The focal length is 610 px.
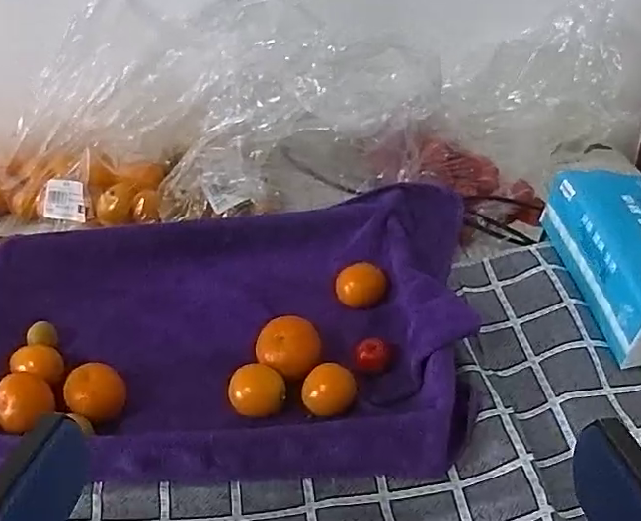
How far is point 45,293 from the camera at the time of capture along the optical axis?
452mm

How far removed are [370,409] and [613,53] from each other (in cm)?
38.2

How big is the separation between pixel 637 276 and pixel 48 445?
0.370 metres

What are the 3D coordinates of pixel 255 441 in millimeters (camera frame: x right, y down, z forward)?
(-36, 100, 326)

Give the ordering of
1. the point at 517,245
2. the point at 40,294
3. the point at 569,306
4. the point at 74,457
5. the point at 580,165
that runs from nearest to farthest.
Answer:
the point at 74,457
the point at 569,306
the point at 40,294
the point at 517,245
the point at 580,165

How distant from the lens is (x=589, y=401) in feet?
1.158

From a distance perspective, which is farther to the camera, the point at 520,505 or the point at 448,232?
the point at 448,232

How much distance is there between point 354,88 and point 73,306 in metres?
0.271

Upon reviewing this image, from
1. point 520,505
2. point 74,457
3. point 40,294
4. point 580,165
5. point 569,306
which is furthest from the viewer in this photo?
point 580,165

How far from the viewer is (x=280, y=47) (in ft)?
1.405

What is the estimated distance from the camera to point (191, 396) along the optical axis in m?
0.384

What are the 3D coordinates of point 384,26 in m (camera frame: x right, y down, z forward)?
(0.062, -0.229, 0.562)

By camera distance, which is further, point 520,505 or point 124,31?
point 124,31

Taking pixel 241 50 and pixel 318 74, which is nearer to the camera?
pixel 318 74

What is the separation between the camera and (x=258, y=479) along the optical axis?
1.110ft

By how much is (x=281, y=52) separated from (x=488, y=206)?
0.216 m

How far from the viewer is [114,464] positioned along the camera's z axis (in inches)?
12.79

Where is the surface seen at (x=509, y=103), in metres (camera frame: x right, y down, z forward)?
(0.176, -0.147, 0.537)

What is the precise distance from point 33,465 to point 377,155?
0.429 metres

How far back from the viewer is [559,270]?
44.3cm

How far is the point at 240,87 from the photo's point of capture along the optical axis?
48.2cm

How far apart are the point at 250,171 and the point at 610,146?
0.418m

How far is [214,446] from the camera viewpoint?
0.325 meters
